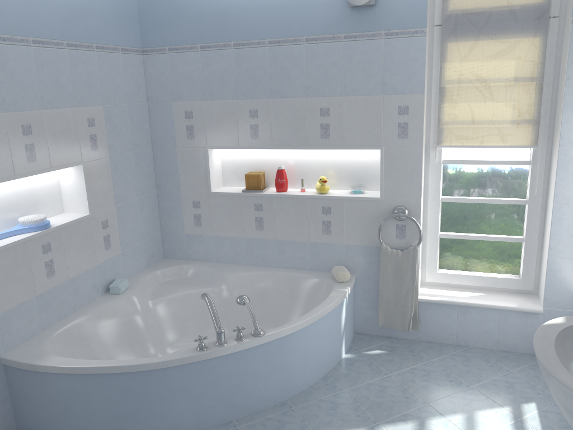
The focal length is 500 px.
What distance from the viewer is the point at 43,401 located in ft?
8.34

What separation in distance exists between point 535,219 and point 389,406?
1521 millimetres

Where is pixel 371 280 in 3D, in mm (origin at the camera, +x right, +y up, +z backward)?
(593, -453, -3449)

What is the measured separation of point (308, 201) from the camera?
3.46 metres

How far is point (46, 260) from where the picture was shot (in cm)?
282

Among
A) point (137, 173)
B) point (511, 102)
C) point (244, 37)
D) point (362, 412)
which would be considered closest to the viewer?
point (362, 412)

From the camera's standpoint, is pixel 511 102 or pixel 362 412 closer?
pixel 362 412

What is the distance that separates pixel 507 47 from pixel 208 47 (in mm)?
1920

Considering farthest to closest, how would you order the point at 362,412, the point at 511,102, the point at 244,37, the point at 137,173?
the point at 137,173 → the point at 244,37 → the point at 511,102 → the point at 362,412

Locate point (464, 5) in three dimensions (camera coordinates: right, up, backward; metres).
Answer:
(1.07, 1.26, -3.00)

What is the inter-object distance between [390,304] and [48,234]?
2197mm

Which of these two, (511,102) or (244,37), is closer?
(511,102)

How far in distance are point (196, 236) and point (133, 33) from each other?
1.53 meters

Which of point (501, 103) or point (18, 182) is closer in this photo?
point (18, 182)

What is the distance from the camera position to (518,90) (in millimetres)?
3019

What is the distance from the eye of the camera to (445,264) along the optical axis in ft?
11.4

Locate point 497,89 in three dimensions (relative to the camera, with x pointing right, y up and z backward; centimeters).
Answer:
(130, 77, -306)

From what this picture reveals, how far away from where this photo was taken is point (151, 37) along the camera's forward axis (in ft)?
11.6

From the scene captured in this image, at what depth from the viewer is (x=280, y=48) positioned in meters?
3.25

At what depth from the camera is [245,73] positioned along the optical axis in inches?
133

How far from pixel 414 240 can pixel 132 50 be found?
234 cm

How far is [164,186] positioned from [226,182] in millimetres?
479

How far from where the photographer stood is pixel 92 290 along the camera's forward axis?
3196 millimetres
